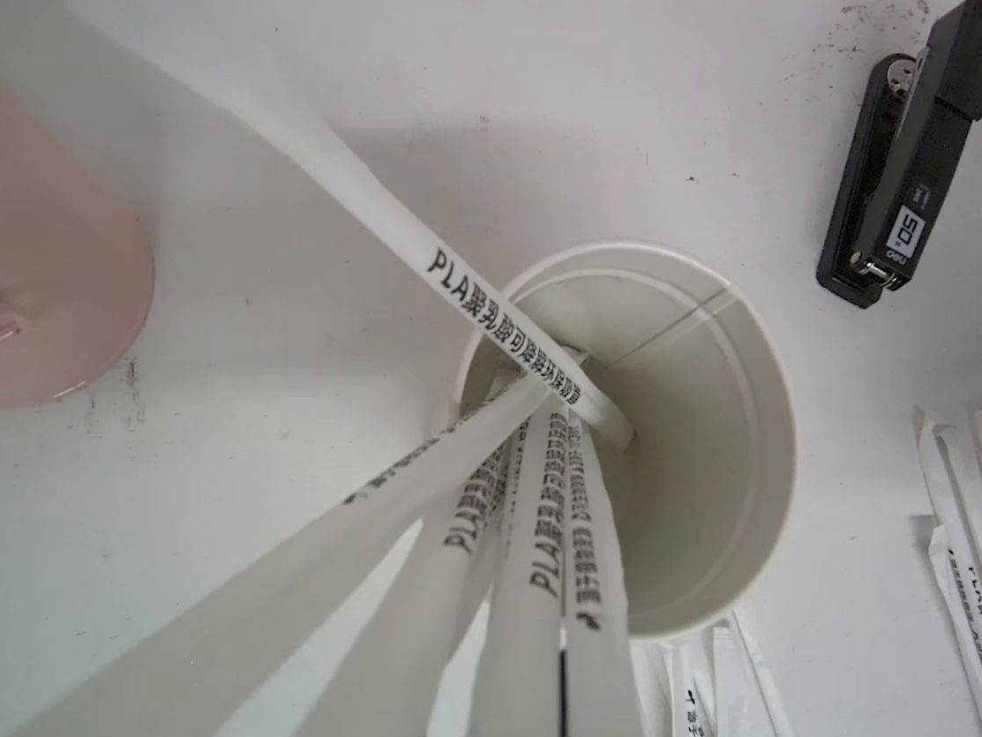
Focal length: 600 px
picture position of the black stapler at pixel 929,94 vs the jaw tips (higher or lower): Higher.
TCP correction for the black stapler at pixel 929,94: Right by 207 mm and up by 60 mm.
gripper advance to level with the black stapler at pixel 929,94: 247 mm.
